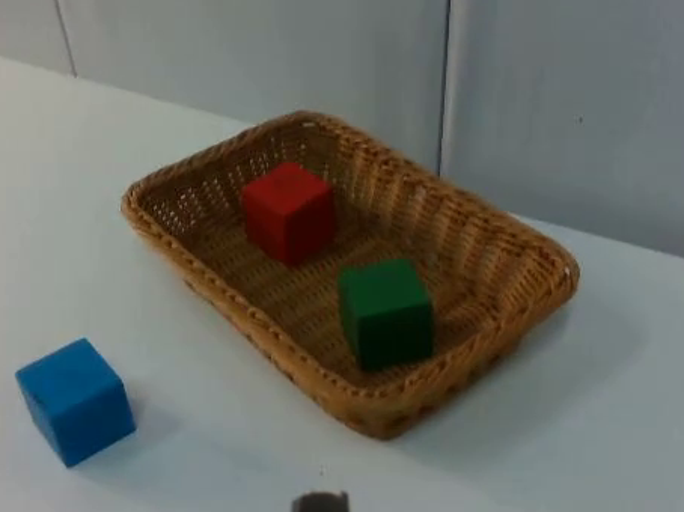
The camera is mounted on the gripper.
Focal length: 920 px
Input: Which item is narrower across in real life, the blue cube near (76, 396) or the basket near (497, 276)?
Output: The blue cube
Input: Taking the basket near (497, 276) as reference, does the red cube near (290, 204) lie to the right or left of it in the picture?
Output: Left
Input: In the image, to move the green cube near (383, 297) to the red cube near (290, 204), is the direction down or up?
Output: Up
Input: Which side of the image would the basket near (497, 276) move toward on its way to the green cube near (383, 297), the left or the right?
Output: Left
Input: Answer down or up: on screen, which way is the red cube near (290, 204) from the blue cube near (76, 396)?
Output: Up
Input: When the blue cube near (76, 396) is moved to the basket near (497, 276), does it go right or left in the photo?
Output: Right
